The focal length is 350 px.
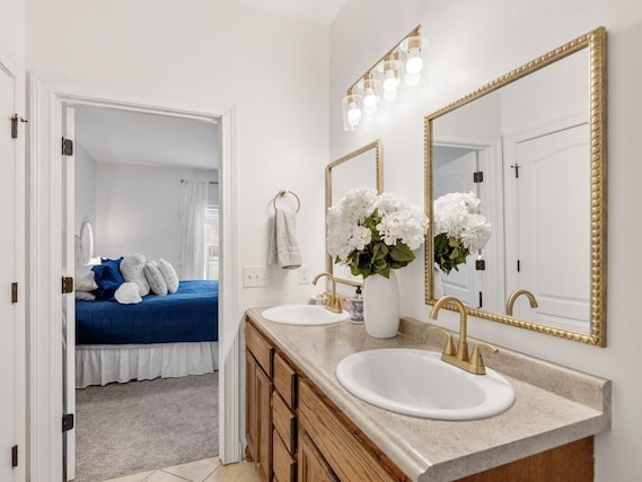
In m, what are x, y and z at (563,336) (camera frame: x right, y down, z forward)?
(0.61, 0.24, 0.90)

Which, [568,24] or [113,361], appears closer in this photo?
[568,24]

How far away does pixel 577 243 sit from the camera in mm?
901

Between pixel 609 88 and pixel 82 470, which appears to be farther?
pixel 82 470

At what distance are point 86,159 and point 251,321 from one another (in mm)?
4404

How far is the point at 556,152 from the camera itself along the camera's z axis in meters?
0.94

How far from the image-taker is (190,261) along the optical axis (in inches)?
229

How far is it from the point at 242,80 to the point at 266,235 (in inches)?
36.3

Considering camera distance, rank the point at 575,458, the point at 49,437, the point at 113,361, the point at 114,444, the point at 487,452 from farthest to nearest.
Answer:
the point at 113,361
the point at 114,444
the point at 49,437
the point at 575,458
the point at 487,452

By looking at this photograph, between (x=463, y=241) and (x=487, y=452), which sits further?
(x=463, y=241)

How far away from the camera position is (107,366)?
9.43ft

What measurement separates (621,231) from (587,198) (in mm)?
108

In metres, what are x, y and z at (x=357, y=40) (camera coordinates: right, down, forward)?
(0.20, -1.12, 1.93)

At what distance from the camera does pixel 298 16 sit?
2140 mm

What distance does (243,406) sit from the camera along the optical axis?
1.97 metres

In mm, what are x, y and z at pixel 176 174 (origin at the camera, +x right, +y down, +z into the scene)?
(-2471, -1135, 5795)

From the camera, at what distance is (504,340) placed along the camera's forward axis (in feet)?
3.50

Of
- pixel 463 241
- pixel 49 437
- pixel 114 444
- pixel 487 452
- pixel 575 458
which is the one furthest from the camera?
pixel 114 444

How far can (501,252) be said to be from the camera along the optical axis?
1.10 meters

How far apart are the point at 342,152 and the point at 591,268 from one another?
1.47 meters

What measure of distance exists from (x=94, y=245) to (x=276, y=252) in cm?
447

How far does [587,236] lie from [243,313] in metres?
1.61

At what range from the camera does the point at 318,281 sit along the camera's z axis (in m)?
2.22
